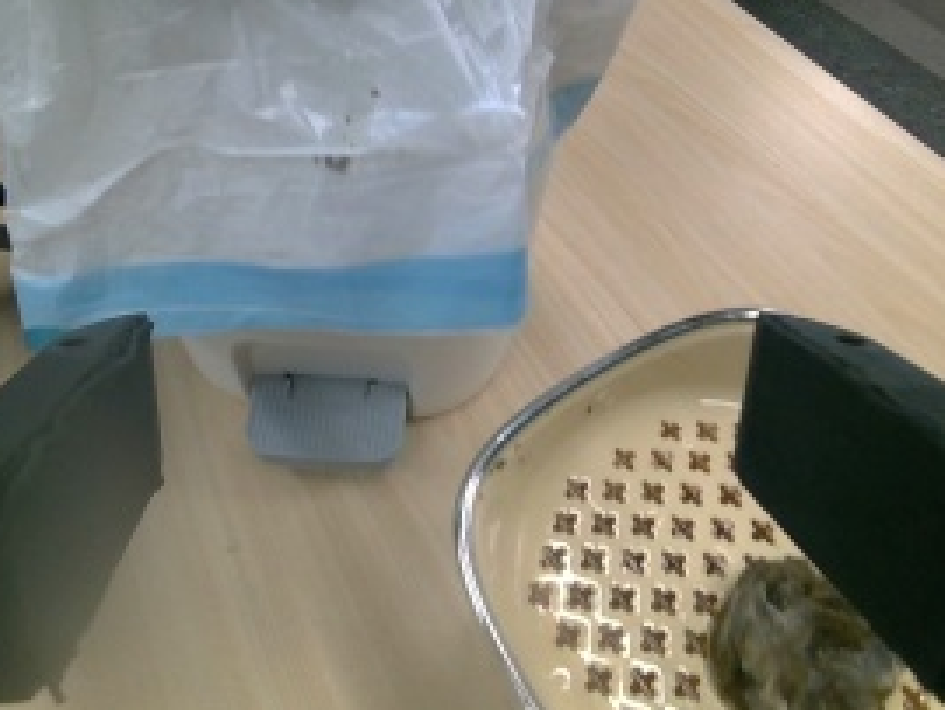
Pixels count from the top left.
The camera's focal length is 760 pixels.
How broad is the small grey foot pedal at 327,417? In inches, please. 1.5 in.
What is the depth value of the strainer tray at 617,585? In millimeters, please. 212 mm.
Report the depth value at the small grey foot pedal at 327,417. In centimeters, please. 32.8 cm.
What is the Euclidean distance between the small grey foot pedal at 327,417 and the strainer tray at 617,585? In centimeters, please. 15.0 cm.
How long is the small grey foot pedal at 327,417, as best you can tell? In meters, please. 0.067 m.
